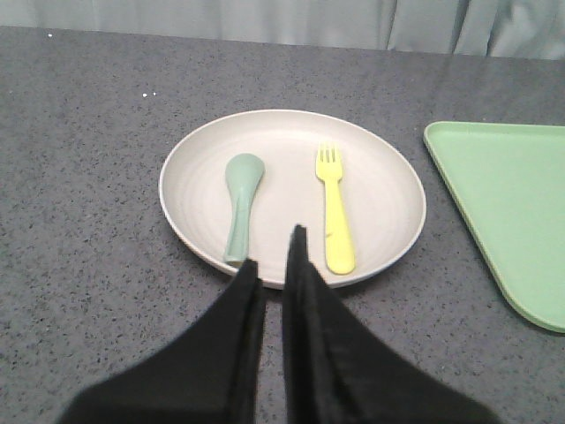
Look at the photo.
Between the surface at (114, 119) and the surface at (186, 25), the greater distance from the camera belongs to the surface at (186, 25).
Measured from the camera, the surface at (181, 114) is 49 cm away.
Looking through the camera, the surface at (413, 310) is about 31 cm away.
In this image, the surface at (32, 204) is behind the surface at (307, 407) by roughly 29 cm.
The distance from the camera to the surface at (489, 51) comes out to 70 cm.
